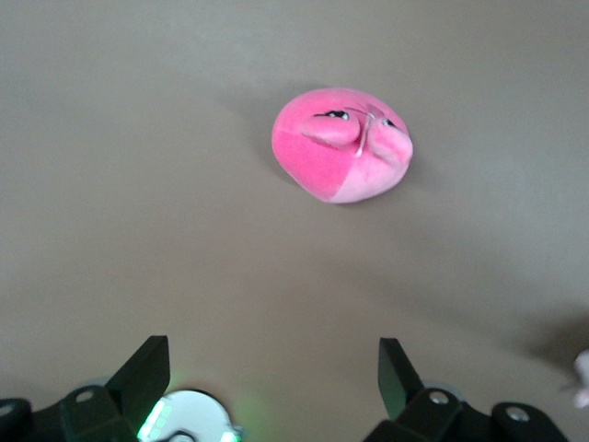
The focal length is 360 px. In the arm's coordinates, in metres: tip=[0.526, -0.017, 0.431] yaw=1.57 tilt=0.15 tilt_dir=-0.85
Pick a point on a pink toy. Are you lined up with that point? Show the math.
Pink toy: at (340, 142)
Where the gripper would land: (320, 213)
Offset right in the image ≈ 0.033 m
Offset up in the image ≈ 0.107 m
Image right, in the arm's axes = (cos(yaw), sin(yaw)) = (cos(1.57), sin(1.57)) = (0.001, 1.000)
Image up, in the arm's axes = (-sin(yaw), cos(yaw)) = (-1.000, 0.001)
Move = offset right × image right + offset up × image up = 0.033 × (0.001, 1.000) + 0.107 × (-1.000, 0.001) = (-0.107, 0.033) m
New position = tip + move = (0.526, -0.017) + (-0.107, 0.033) = (0.419, 0.016) m
Distance to move = √((-0.107)² + 0.033²) = 0.112 m
Lined up (within 0.02 m)? 0.112 ≥ 0.02, so no
